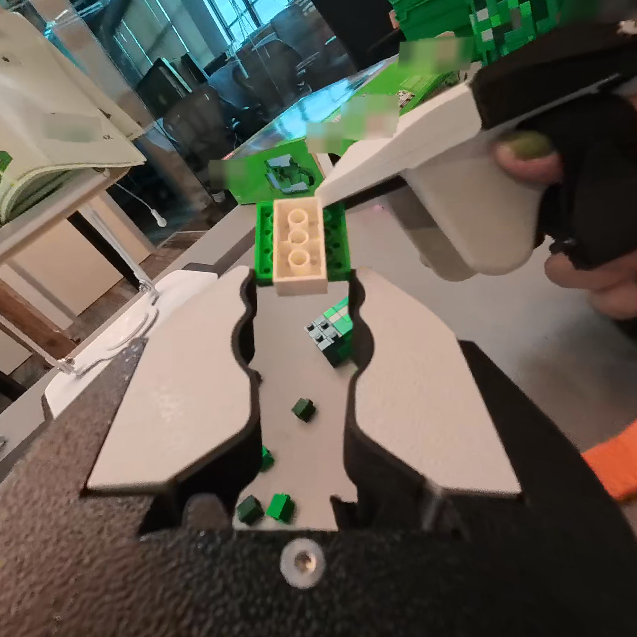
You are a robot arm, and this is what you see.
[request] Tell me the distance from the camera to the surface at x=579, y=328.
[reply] roughly 18.1 cm
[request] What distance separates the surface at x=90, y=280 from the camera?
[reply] roughly 340.4 cm
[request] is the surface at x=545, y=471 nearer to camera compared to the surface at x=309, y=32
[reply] yes
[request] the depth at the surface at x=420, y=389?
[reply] roughly 8.2 cm
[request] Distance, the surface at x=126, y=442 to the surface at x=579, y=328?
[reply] roughly 19.1 cm
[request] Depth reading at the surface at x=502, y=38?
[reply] roughly 32.2 cm
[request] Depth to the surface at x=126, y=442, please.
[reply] roughly 6.8 cm
